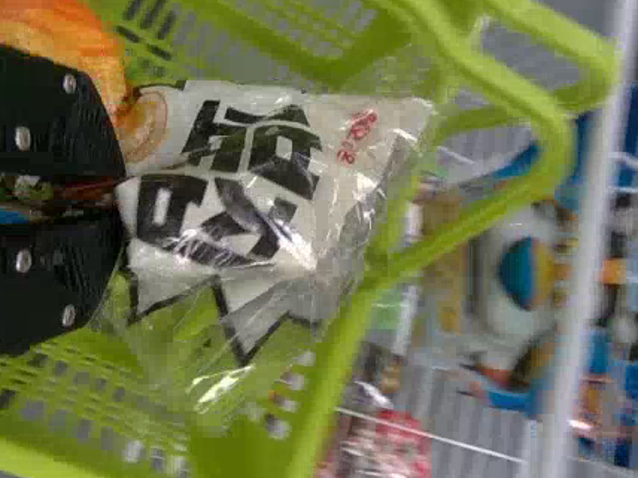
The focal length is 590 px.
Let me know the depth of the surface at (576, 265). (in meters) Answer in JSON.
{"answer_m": 0.263}
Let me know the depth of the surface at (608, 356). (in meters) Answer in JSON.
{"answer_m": 0.392}
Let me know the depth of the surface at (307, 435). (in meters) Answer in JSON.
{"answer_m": 0.307}
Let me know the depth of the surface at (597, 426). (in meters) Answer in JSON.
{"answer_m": 0.398}
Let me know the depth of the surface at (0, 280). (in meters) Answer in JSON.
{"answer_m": 0.133}
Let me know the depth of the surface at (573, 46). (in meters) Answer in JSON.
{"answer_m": 0.155}
